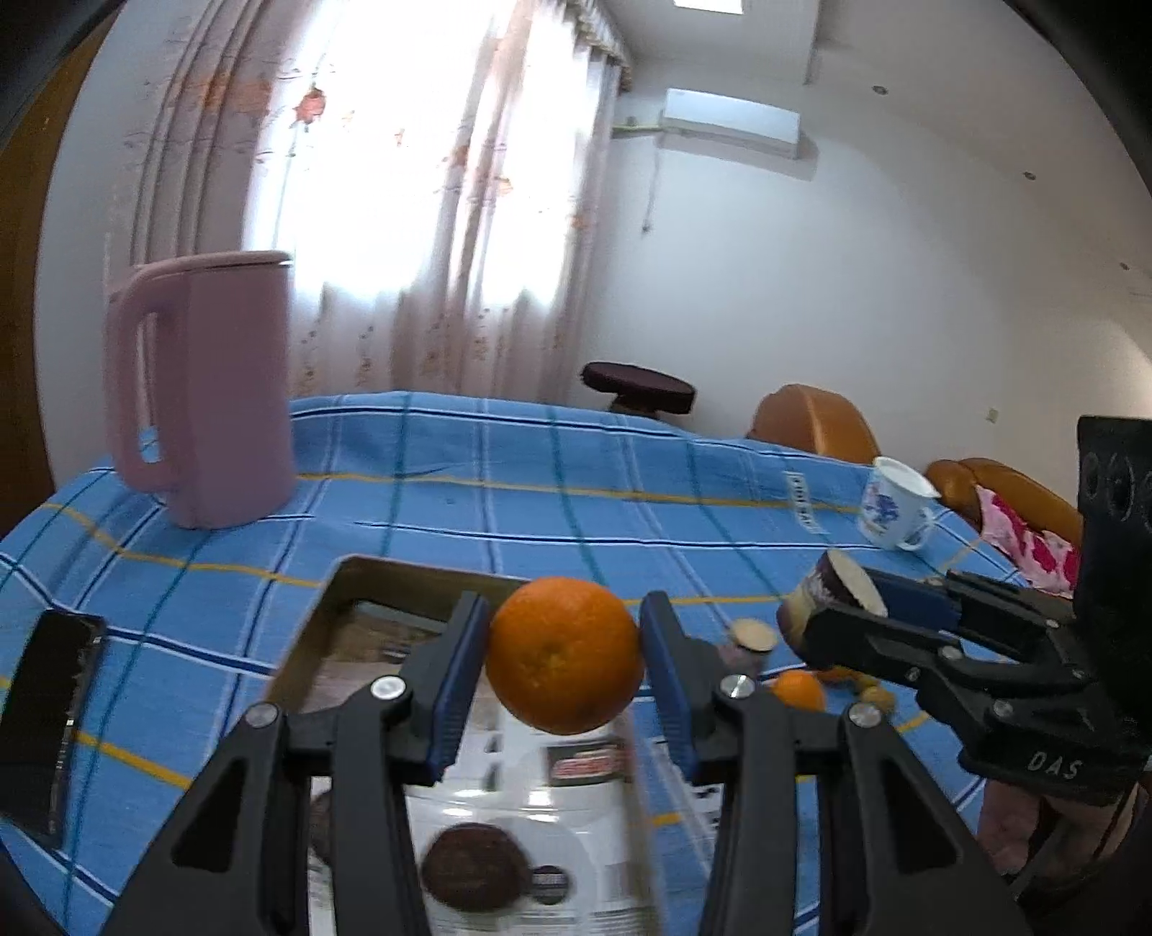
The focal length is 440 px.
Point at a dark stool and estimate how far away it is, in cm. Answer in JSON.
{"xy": [641, 391], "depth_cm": 209.1}
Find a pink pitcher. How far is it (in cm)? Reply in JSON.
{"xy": [217, 349], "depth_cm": 23.2}
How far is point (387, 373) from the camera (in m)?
1.26
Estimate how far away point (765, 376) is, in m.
2.34
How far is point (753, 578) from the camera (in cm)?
35.6
